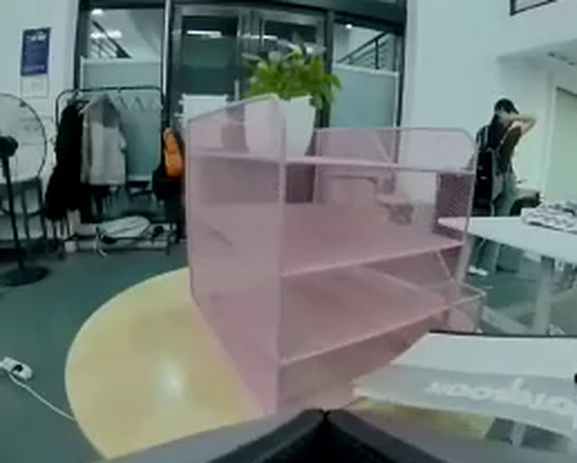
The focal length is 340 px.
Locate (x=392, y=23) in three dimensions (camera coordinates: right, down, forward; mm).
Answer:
(1143, -2399, 3440)

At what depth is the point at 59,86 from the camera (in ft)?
8.853

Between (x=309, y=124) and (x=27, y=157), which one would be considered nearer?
(x=309, y=124)

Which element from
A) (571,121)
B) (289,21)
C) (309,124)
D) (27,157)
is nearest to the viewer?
(309,124)

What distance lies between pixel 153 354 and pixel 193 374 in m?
0.067

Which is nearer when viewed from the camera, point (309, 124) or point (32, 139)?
point (309, 124)

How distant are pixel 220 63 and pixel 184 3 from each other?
2.359 feet

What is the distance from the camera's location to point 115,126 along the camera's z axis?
2897 mm

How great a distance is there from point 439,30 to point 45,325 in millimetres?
4460

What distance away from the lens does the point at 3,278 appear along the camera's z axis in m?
2.264

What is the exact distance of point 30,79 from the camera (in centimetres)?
261.1

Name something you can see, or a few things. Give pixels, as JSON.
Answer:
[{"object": "organizer", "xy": [323, 262]}, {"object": "notebook", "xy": [544, 392]}]

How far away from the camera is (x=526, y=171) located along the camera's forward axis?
3968 millimetres

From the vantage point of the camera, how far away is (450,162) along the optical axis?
33.7 centimetres

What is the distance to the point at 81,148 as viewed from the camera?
2617 millimetres

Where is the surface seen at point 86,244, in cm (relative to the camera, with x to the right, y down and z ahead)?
(-196.6, 11.3, 306.3)

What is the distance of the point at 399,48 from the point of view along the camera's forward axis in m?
3.573

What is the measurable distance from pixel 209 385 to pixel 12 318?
222.2cm
